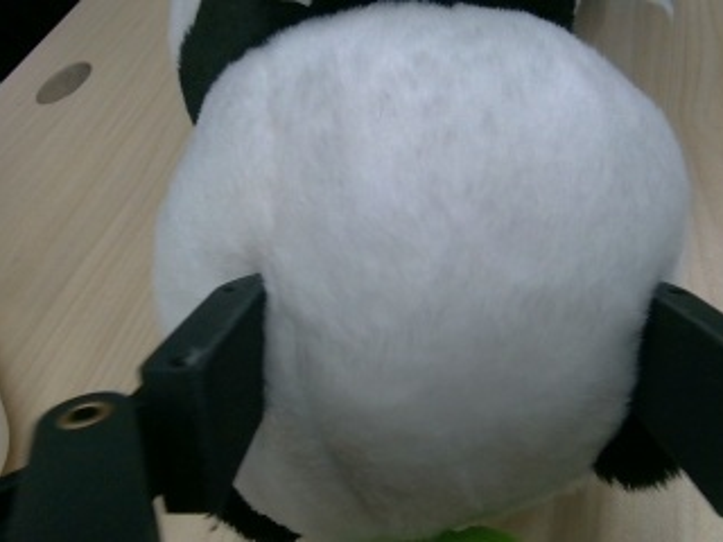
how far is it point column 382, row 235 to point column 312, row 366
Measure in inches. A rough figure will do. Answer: 1 in
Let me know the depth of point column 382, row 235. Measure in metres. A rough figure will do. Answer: 0.07 m
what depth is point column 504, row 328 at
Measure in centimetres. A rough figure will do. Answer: 7 cm
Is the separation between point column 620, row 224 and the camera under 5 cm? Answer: nope
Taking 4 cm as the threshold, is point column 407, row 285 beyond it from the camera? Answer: yep
